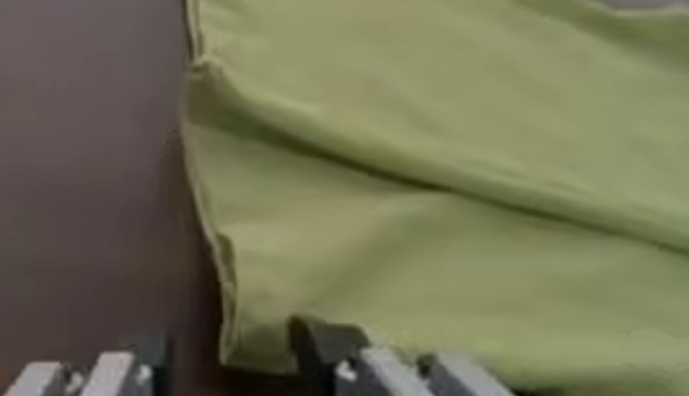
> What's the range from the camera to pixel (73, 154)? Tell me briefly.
Seen from the camera, pixel (73, 154) lies at a depth of 0.292 metres.
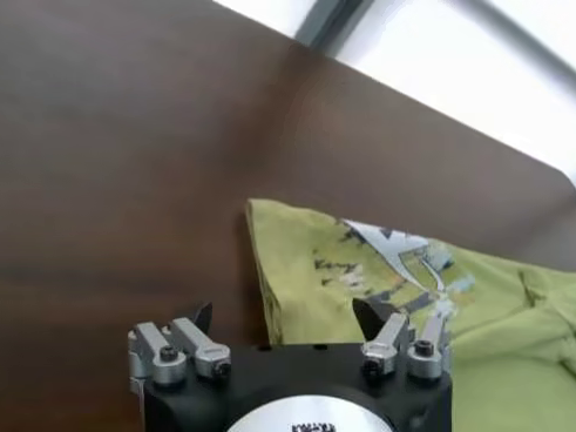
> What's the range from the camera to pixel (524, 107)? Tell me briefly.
Seen from the camera, pixel (524, 107) lies at a depth of 0.964 metres.
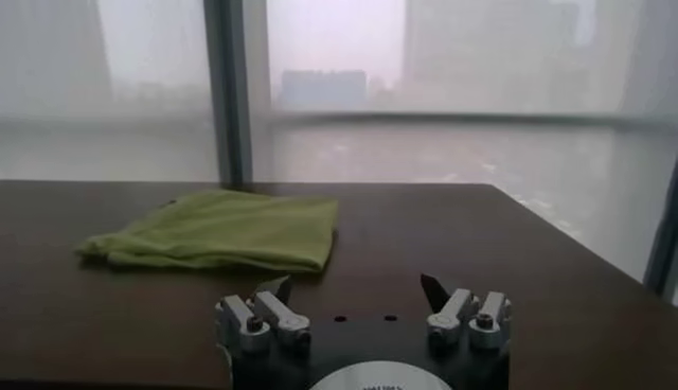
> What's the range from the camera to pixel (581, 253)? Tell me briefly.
Seen from the camera, pixel (581, 253) lies at a depth of 0.449 metres.
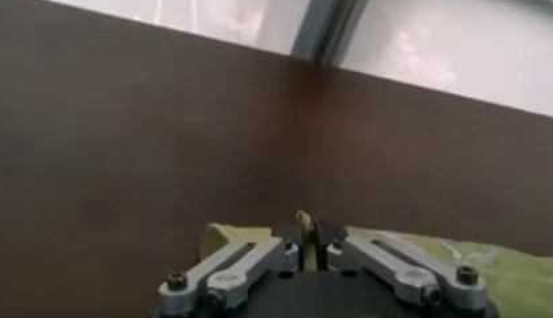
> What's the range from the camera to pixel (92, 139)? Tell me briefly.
Seen from the camera, pixel (92, 139) lies at a depth of 0.379 metres.
